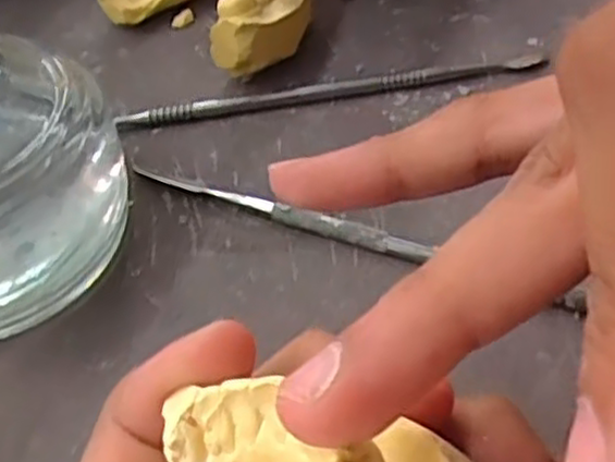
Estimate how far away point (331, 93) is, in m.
0.239
